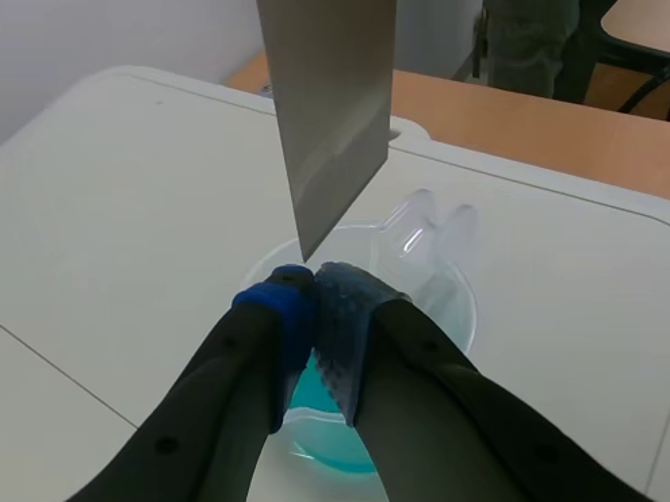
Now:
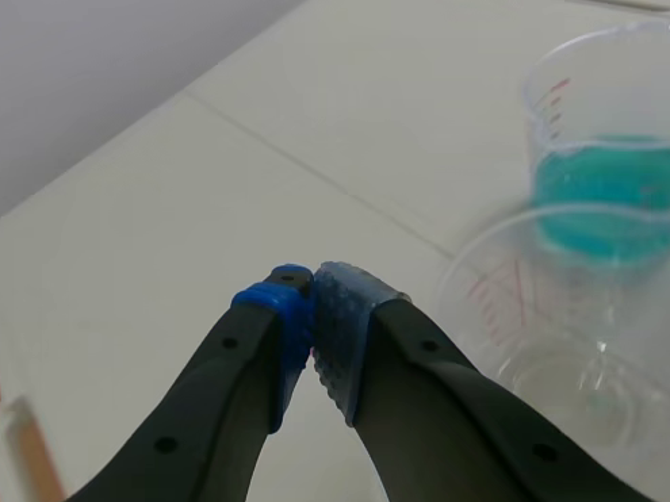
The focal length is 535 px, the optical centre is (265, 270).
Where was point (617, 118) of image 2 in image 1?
hidden
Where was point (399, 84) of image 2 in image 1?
[140, 231]
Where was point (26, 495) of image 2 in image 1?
out of view
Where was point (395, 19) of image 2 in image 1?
[134, 142]
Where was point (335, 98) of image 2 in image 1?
[69, 251]
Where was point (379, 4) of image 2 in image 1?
[116, 122]
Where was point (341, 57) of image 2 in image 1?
[76, 193]
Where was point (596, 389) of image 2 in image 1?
out of view
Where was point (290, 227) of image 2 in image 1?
[18, 453]
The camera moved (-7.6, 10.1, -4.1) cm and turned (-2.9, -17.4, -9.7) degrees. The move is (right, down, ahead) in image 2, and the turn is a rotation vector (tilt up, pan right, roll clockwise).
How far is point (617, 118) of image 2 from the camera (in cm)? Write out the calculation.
Same point in image 1: hidden, so can't triangulate
Estimated depth ≈ 29.3 cm
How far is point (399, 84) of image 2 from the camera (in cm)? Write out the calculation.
Same point in image 1: (140, 231)
Lens distortion: small
Without the rotation = (140, 231) rotated by (2.9, 17.4, 9.7) degrees = (314, 198)
Shift in y = 198 − 84 = 114 px
Pixels from centre = 198 − 270 = -72 px
Depth = (focal length × move down − pixels from centre × move ahead) / shift = (535 × 10.1 − (-72) × (-4.1)) / 114 = (5403.5 − 295.2) / 114 = 5108.3 / 114 = 44.8 cm
